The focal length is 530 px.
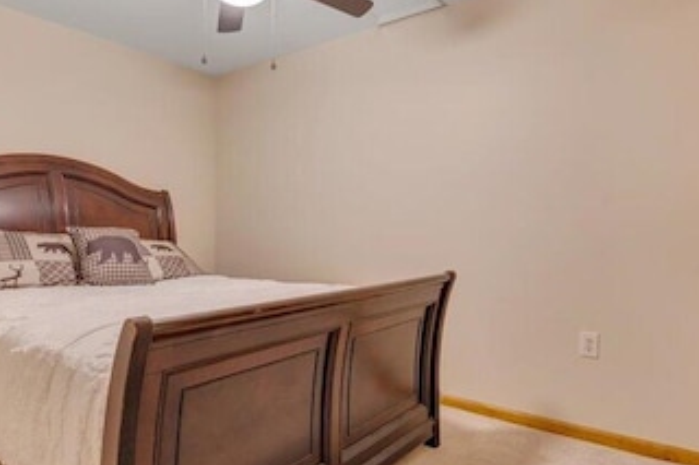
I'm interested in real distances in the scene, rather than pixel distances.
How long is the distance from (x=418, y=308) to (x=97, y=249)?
173cm

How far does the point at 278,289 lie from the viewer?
2.46 m

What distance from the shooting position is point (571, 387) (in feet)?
8.78

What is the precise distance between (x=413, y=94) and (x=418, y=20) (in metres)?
0.44

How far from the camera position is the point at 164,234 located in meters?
3.71

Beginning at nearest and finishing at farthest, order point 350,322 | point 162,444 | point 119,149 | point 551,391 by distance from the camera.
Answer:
point 162,444 < point 350,322 < point 551,391 < point 119,149

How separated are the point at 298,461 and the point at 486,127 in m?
2.02

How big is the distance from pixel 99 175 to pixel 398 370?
7.75ft

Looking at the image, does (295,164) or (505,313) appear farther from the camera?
(295,164)

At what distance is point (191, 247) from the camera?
13.5ft

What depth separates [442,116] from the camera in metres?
3.09

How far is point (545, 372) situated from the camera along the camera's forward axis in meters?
2.75

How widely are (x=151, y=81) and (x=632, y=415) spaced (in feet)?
11.9

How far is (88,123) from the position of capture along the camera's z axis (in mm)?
3398

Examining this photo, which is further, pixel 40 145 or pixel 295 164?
pixel 295 164

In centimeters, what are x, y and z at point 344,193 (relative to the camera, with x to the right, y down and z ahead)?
(-6, -26, 351)

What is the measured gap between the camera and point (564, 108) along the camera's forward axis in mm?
2710

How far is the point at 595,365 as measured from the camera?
8.59 feet

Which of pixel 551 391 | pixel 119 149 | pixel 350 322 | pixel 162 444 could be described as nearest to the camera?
pixel 162 444

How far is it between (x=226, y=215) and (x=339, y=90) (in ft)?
4.70

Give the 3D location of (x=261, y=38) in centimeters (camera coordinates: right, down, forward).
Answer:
(-62, -131, 353)

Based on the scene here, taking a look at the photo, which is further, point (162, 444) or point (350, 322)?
point (350, 322)

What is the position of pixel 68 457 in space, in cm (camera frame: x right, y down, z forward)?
(-68, 54, 122)
